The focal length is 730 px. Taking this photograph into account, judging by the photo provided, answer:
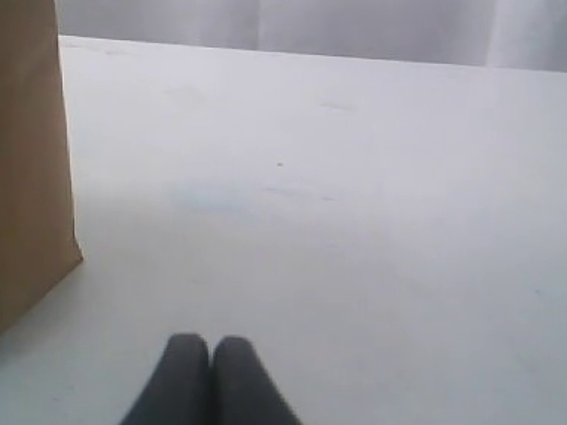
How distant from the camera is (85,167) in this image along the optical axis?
1.713 feet

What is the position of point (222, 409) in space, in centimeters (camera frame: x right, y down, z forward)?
(-0.8, 2.5, 9.3)

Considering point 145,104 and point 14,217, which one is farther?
point 145,104

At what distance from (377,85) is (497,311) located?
0.309 m

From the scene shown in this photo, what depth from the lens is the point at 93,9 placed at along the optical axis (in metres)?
0.788

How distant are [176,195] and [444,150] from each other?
0.219 m

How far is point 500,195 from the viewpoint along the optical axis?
540 mm

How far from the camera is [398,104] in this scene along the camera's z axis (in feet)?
2.141

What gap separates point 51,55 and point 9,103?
36 millimetres

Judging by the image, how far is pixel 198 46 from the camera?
2.654 feet

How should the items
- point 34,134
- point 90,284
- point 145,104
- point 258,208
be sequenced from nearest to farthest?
1. point 34,134
2. point 90,284
3. point 258,208
4. point 145,104

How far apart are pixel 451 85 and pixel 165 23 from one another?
0.313 metres

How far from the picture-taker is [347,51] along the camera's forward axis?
80.5 cm

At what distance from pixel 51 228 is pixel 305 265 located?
0.509 feet

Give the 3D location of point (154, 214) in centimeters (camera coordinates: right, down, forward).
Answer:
(-8.6, 0.2, 48.0)

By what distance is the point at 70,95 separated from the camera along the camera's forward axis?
0.619 metres

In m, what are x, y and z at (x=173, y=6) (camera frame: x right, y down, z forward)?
(-0.119, -0.224, 0.785)

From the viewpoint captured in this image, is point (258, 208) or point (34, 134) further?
point (258, 208)

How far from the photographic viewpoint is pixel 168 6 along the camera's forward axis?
78.6 centimetres

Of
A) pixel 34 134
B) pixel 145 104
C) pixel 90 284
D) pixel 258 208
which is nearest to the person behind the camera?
pixel 34 134

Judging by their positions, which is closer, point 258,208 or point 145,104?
point 258,208

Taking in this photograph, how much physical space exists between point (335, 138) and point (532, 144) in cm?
15.5

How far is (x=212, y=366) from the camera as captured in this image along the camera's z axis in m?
0.105
